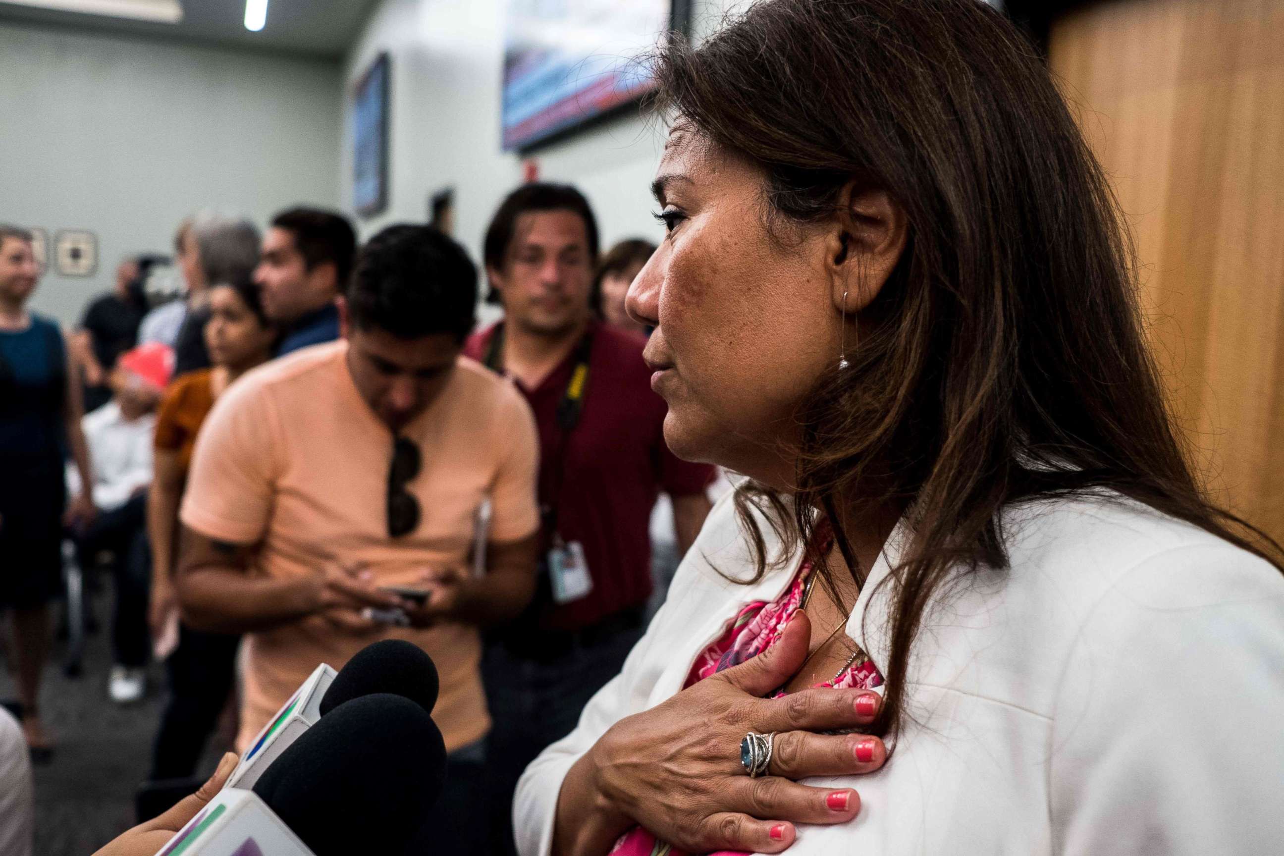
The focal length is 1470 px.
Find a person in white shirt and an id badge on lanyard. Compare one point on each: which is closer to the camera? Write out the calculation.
Person in white shirt: at (126, 505), depth: about 448.6 cm
Id badge on lanyard: at (567, 418), depth: about 271.3 cm
Comparison: 271.3 < 448.6
Answer: id badge on lanyard
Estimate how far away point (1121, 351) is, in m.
1.465
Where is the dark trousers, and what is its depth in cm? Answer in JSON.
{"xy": [125, 574], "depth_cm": 423.9}
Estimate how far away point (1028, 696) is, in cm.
137.4
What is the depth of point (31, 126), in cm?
155.8
